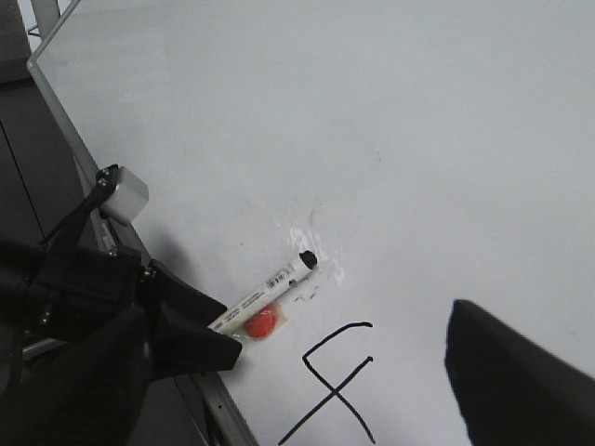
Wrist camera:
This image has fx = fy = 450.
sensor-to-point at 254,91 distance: 45.6 centimeters
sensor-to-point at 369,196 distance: 34.8 centimeters
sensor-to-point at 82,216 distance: 29.0 centimeters
